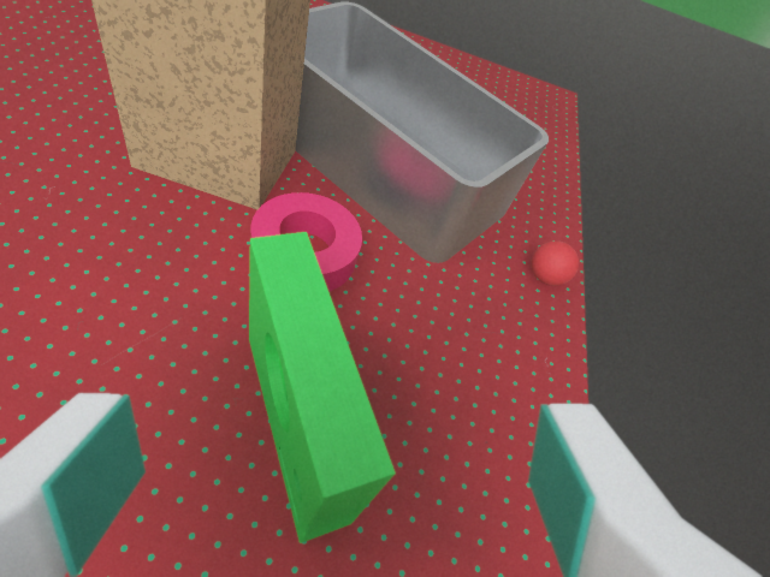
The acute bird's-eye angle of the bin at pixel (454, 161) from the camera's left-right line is 43°.
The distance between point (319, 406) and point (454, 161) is 26.4 cm.
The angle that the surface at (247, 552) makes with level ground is 0°.
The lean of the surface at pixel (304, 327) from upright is 90°.
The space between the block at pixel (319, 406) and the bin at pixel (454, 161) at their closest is 9.9 cm.
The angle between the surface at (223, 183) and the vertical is 0°.
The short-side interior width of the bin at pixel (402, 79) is 8.7 cm.
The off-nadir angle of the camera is 39°.
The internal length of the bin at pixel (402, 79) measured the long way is 17.9 cm.
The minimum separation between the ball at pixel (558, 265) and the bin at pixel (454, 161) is 3.7 cm.
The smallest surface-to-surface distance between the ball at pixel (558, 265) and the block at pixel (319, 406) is 16.0 cm.
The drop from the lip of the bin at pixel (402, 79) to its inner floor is 6.1 cm.
